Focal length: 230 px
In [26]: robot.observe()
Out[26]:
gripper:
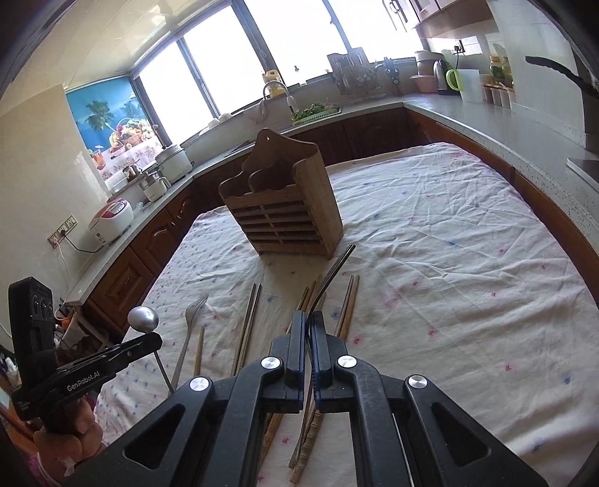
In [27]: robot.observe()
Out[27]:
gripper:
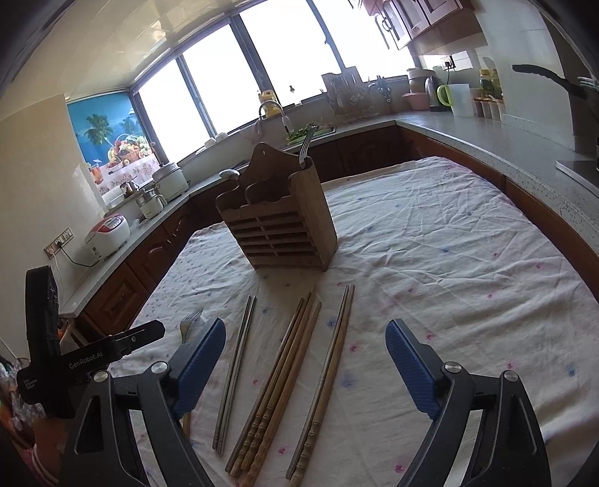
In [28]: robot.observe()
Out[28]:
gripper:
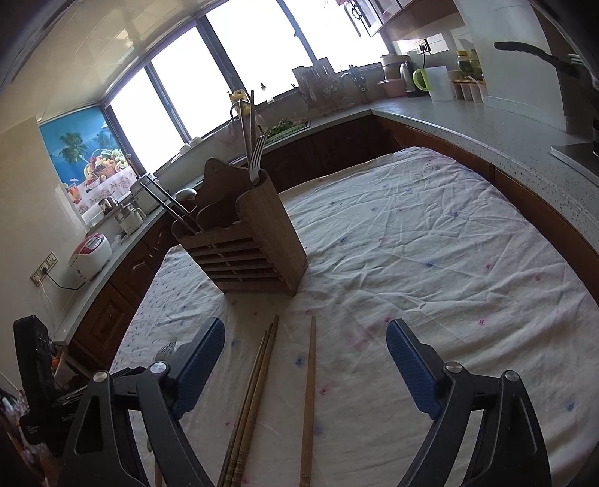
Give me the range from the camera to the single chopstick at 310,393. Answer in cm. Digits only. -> 18.1
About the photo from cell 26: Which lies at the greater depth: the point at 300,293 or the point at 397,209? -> point at 397,209
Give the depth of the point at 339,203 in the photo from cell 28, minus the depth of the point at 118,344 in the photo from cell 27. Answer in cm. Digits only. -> 28.8
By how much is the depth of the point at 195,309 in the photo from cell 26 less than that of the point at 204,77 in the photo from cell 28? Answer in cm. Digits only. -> 108.5
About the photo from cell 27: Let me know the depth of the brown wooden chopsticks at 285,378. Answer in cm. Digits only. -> 20.5
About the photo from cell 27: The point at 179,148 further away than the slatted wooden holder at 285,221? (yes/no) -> Yes.
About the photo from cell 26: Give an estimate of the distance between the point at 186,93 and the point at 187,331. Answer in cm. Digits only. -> 234.9
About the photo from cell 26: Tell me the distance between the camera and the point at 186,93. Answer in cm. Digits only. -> 160.2
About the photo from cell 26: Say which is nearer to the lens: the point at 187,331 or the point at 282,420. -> point at 282,420
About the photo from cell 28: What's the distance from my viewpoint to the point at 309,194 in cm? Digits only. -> 50.1
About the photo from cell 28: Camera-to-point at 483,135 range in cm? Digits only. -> 30.3
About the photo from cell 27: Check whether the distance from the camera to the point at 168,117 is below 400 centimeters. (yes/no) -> Yes.
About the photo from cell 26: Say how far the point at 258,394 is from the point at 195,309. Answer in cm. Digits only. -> 30.8
